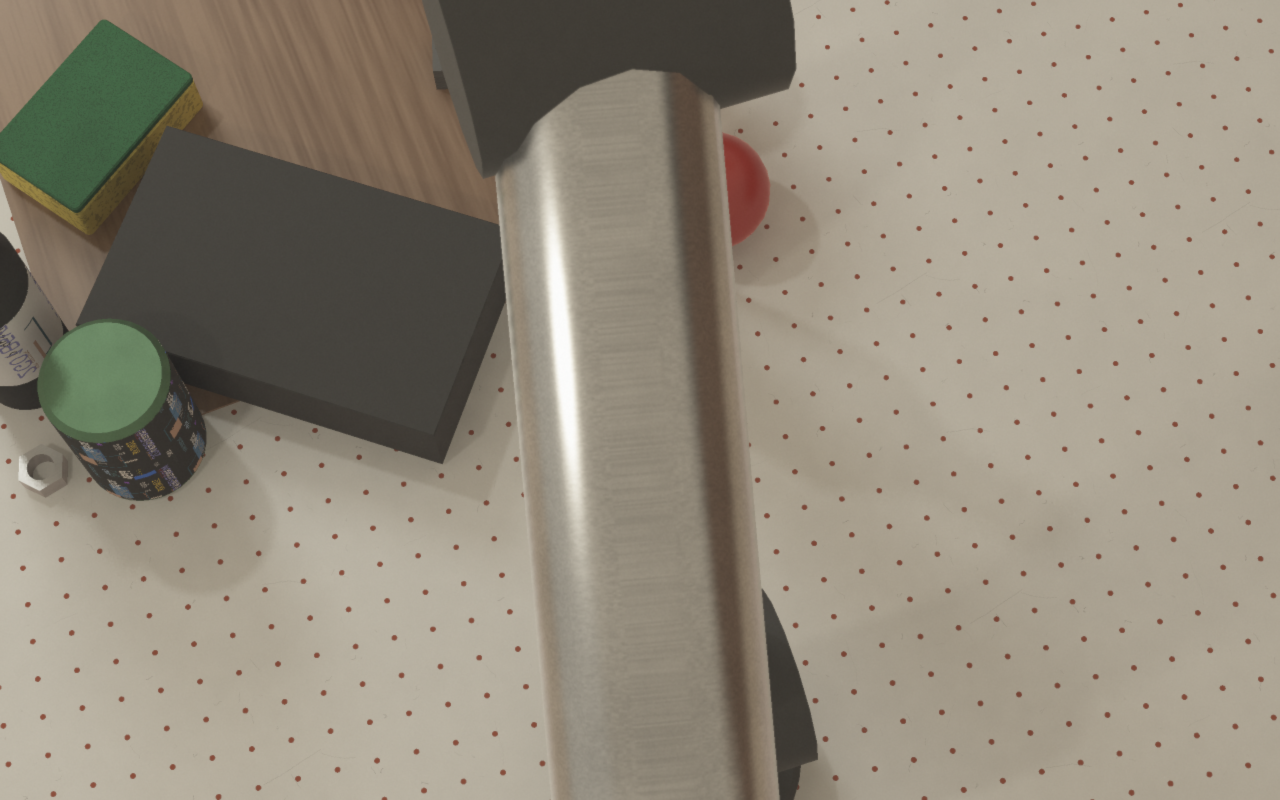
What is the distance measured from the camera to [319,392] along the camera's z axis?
4.258 ft

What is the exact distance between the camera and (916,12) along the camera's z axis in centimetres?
144.1

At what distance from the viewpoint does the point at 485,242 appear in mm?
1330

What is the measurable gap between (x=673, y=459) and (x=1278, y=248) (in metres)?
0.826

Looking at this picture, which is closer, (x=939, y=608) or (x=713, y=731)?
(x=713, y=731)

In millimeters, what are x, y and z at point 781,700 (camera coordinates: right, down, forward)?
(68, 145, 1080)

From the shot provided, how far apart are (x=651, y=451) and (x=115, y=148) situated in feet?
2.643

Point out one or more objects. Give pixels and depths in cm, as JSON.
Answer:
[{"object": "can", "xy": [122, 409], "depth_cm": 123.1}, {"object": "box", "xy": [306, 291], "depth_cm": 132.1}]

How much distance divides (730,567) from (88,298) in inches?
29.69

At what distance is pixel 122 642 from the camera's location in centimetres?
130.0

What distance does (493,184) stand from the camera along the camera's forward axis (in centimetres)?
140.0

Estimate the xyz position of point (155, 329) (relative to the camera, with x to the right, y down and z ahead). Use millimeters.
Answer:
(-285, -41, 1314)

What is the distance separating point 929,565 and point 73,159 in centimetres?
57.4

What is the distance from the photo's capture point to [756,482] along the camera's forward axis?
4.359 ft

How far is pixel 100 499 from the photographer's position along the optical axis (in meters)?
1.332

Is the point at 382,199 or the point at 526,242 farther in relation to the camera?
the point at 382,199

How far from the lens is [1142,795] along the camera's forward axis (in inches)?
49.54
